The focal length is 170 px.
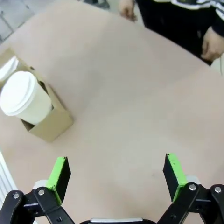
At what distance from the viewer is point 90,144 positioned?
0.39 m

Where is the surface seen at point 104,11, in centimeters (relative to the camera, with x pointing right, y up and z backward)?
(-2.6, 39.5, -58.9)

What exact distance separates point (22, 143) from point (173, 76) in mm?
455

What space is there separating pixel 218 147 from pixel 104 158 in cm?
25.9

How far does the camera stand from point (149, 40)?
1.562 ft

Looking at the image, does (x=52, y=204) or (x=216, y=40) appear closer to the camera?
(x=52, y=204)

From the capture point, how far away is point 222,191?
0.08m

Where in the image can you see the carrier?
(48, 125)

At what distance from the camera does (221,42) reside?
37.5 cm

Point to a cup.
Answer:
(22, 95)

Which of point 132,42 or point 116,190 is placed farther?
point 132,42

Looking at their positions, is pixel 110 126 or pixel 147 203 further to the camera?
pixel 110 126

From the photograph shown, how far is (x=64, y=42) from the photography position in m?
0.56

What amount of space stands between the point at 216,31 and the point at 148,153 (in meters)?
0.37

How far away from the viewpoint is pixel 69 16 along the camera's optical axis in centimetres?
63.7

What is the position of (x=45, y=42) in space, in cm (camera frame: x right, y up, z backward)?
(-26.1, 27.7, -59.7)

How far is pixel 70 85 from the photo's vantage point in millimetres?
472

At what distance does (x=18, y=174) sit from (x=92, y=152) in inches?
9.12

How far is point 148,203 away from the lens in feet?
1.01
